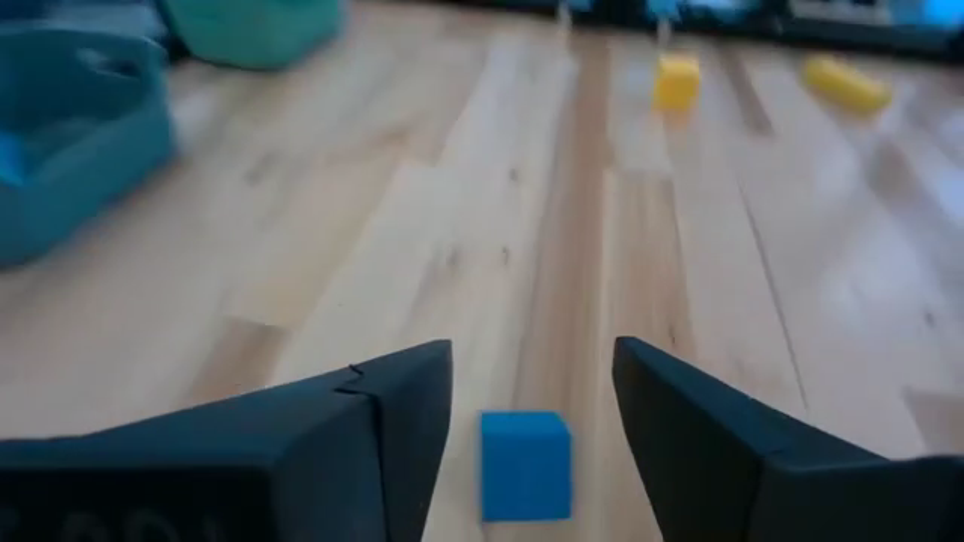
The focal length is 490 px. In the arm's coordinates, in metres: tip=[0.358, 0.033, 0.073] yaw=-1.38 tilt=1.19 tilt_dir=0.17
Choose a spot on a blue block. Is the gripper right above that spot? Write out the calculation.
Blue block: pixel (527, 441)
Going straight down, the gripper lands at: (502, 509)
Error right in the image ≈ 0.008 m
Error up in the image ≈ 0.019 m
Image right, in the arm's axes = (cos(yaw), sin(yaw)) = (cos(-1.38), sin(-1.38)) = (0.190, -0.982)
Image up, in the arm's axes = (-sin(yaw), cos(yaw)) = (0.982, 0.190)
Move = error right × image right + error up × image up = 0.008 × (0.190, -0.982) + 0.019 × (0.982, 0.190) = (0.020, -0.004) m
New position = tip + move = (0.358, 0.033) + (0.020, -0.004) = (0.378, 0.029) m
Distance to move = √(0.020² + (-0.004)²) = 0.02040 m
Lined up (within 0.02 m)? 0.02040 ≥ 0.02, so no
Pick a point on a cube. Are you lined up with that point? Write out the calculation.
Cube: pixel (678, 66)
Going straight down, the gripper lands at: (502, 509)
Error right in the image ≈ 0.143 m
Error up in the image ≈ 0.329 m
Image right, in the arm's axes = (cos(yaw), sin(yaw)) = (cos(-1.38), sin(-1.38)) = (0.190, -0.982)
Image up, in the arm's axes = (-sin(yaw), cos(yaw)) = (0.982, 0.190)
Move = error right × image right + error up × image up = 0.143 × (0.190, -0.982) + 0.329 × (0.982, 0.190) = (0.350, -0.078) m
New position = tip + move = (0.358, 0.033) + (0.350, -0.078) = (0.708, -0.045) m
Distance to move = √(0.350² + (-0.078)²) = 0.359 m
Lined up (within 0.02 m)? 0.359 ≥ 0.02, so no
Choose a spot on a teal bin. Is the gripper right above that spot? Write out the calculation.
Teal bin: pixel (256, 35)
Going straight down, the gripper lands at: (502, 509)
Error right in the image ≈ -0.187 m
Error up in the image ≈ 0.333 m
Image right, in the arm's axes = (cos(yaw), sin(yaw)) = (cos(-1.38), sin(-1.38)) = (0.190, -0.982)
Image up, in the arm's axes = (-sin(yaw), cos(yaw)) = (0.982, 0.190)
Move = error right × image right + error up × image up = -0.187 × (0.190, -0.982) + 0.333 × (0.982, 0.190) = (0.291, 0.247) m
New position = tip + move = (0.358, 0.033) + (0.291, 0.247) = (0.649, 0.280) m
Distance to move = √(0.291² + 0.247²) = 0.382 m
Lined up (within 0.02 m)? 0.382 ≥ 0.02, so no
